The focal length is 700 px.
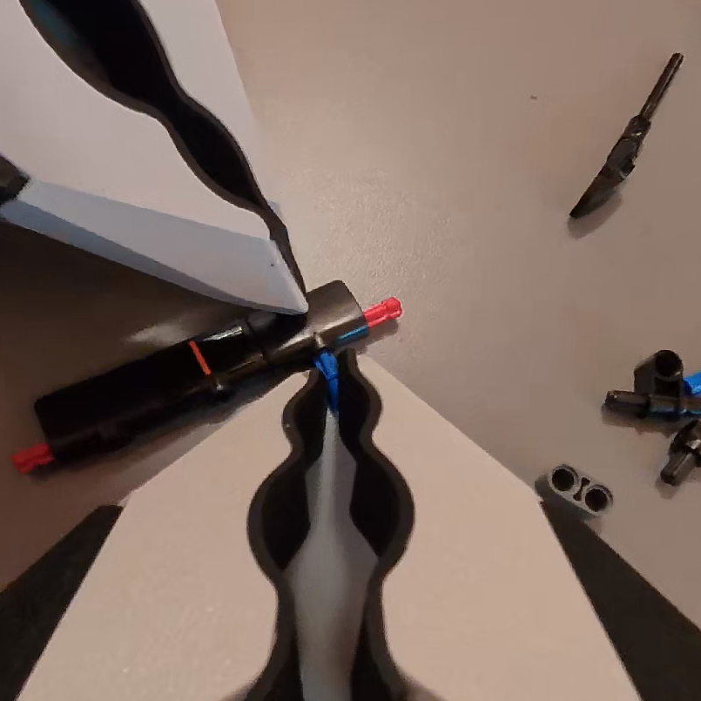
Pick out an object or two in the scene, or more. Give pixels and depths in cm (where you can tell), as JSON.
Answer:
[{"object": "black rod assembly", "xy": [167, 387], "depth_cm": 14.9}, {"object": "grey counter", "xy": [398, 30], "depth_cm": 19.7}, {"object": "small blue pin", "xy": [327, 372]}]

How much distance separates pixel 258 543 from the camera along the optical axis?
0.085 m

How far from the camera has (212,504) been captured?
0.090 meters

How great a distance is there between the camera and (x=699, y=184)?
18.8 centimetres

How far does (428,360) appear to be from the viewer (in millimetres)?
163
